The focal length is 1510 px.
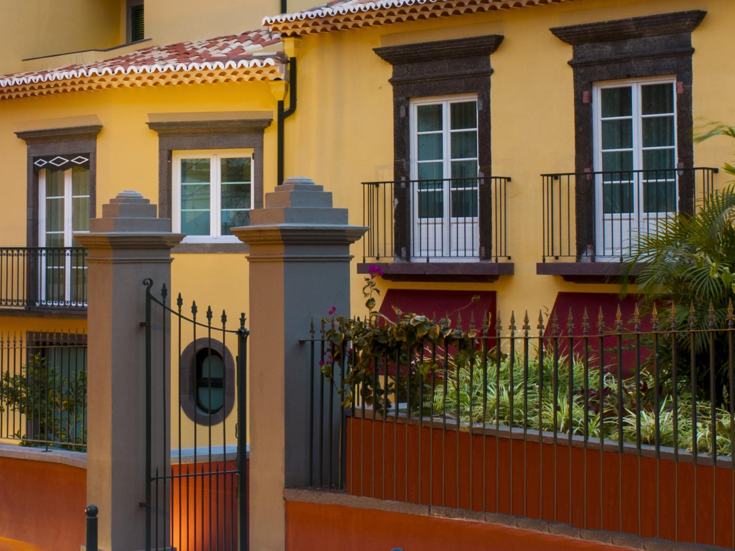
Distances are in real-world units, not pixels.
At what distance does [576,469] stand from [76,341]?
14.2 metres

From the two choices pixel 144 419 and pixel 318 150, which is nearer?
pixel 144 419

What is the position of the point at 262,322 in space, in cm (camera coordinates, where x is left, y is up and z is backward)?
(75, -33, -1086)

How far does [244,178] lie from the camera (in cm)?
2189

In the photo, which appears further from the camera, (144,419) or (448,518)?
(144,419)

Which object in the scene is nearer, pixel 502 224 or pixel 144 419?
pixel 144 419

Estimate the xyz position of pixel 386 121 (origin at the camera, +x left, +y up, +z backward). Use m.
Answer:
(-0.25, 2.05, -20.18)

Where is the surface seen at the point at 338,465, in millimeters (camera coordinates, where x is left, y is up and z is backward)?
(218, -1326, -10803)

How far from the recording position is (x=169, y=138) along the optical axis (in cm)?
2210

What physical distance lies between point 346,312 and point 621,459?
10.4ft

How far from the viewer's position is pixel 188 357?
18036mm

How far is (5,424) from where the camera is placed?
15446mm

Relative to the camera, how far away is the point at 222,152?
71.9 ft

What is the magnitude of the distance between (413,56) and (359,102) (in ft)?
3.61

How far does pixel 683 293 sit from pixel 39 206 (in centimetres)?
1530

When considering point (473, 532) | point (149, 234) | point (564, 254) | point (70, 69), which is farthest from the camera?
point (70, 69)

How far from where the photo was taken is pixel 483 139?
1927 centimetres

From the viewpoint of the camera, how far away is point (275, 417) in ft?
35.1

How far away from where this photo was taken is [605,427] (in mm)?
9094

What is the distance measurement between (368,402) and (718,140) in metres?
8.15

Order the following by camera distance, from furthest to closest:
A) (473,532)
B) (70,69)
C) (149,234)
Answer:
(70,69) > (149,234) > (473,532)

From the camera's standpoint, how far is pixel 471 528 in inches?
367

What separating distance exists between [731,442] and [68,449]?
7.48 metres
